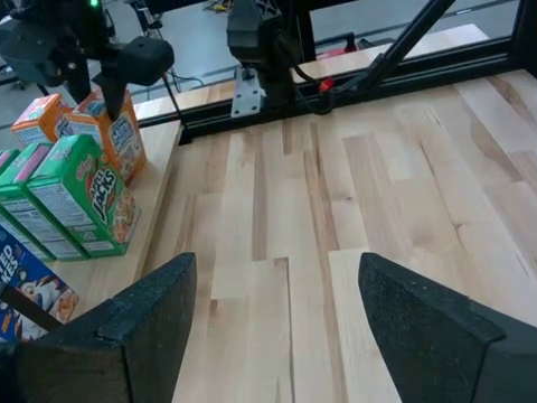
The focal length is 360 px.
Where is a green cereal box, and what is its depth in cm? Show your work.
Pixel: (77, 186)
Endpoints: (50, 152), (129, 237)
Apparent size = sqrt((129 - 50)**2 + (237 - 152)**2) = 116 px
True size ~ 12.5 cm
Distance from the camera = focal length * true size / apparent size = 360 * 12.5 / 116 = 38.8 cm
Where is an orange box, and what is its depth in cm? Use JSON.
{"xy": [116, 136], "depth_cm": 45.9}
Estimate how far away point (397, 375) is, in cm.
8.5
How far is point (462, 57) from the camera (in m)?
0.573
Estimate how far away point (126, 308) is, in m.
0.070
